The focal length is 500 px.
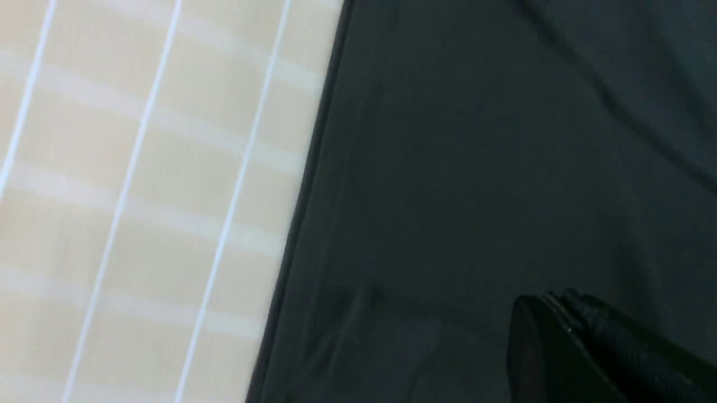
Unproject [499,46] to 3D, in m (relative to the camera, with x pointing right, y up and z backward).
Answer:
(0.080, 0.092, -0.289)

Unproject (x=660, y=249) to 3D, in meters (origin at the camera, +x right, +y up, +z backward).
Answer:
(0.202, -0.028, -0.342)

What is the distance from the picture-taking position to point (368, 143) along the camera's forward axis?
26.5 centimetres

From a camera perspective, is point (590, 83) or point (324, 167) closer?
point (324, 167)

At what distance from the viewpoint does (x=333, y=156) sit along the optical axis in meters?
0.259

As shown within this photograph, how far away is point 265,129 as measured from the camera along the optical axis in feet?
0.817

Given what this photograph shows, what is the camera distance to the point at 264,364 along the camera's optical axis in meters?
0.254

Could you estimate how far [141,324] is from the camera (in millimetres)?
235

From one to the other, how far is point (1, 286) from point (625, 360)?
0.772ft

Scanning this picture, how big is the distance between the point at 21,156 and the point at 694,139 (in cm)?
39.5

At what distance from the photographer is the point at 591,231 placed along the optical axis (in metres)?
0.318

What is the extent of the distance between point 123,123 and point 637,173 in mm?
305

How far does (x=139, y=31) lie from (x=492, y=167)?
0.195m

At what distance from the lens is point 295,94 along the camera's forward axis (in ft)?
0.831

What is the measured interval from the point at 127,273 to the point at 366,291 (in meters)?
0.116

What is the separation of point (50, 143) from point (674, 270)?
0.377 m

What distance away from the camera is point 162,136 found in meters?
0.233

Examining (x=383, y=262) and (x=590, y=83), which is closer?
(x=383, y=262)

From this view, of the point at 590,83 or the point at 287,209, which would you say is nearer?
the point at 287,209

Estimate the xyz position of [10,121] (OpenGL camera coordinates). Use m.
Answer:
(-0.147, 0.036, -0.213)

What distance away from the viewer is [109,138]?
0.226 metres
